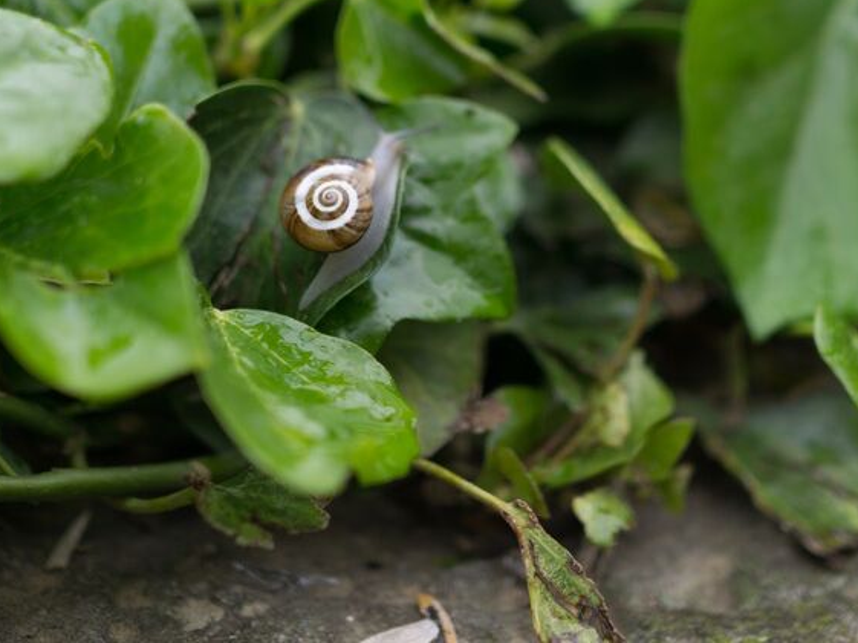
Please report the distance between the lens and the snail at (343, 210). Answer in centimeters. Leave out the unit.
21.3
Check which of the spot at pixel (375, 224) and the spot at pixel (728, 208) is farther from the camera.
spot at pixel (728, 208)
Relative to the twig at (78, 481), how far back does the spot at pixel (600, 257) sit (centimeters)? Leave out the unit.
5.9
